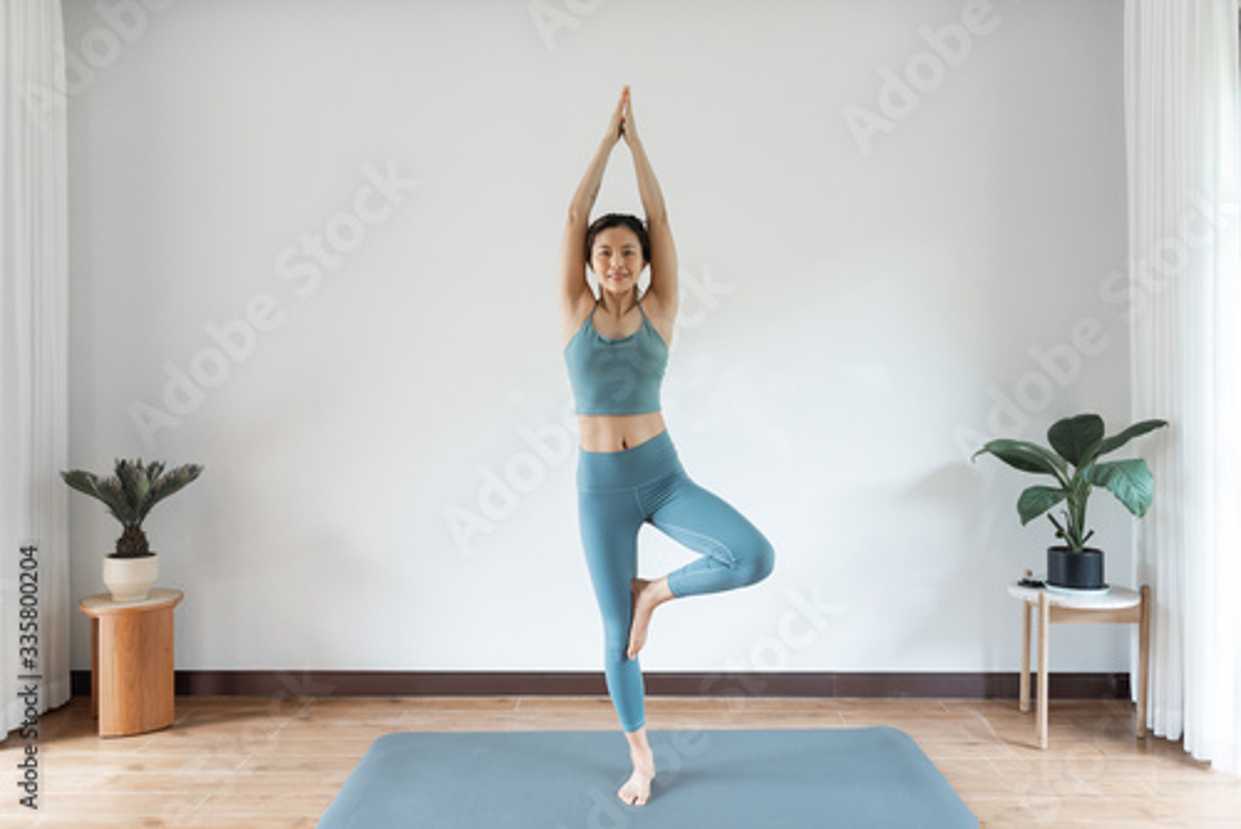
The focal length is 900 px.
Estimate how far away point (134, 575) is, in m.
3.469
